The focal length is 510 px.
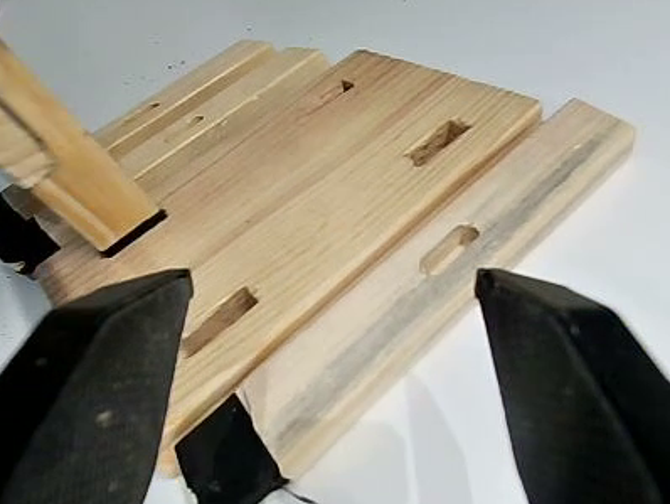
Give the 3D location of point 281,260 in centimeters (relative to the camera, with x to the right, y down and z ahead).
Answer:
(-2.3, 0.4, 22.0)

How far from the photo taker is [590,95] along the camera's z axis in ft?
0.896

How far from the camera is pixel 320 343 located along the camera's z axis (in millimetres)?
192

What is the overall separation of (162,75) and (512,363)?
0.423 metres

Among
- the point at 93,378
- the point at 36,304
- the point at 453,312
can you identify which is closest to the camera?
the point at 93,378

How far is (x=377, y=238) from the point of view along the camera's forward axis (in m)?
0.214

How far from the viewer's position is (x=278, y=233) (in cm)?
23.1

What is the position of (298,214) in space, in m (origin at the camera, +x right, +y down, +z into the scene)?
(-0.017, -0.017, 0.236)

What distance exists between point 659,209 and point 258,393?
182 mm

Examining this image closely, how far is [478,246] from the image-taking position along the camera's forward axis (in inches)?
8.01

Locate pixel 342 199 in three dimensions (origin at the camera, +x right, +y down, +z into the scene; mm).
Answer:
(3, -24, 234)

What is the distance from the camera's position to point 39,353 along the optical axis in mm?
67

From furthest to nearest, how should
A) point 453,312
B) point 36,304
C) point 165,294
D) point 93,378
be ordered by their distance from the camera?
1. point 36,304
2. point 453,312
3. point 165,294
4. point 93,378

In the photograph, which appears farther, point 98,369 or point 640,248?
point 640,248

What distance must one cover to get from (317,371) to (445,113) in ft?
0.477

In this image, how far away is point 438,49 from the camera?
0.345 m

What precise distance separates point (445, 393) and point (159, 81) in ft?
1.174

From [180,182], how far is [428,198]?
0.447 ft

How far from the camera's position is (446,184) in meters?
0.225

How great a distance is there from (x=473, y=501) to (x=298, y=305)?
9.2 cm

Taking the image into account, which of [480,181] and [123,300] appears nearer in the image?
[123,300]

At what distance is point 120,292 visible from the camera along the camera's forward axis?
85mm
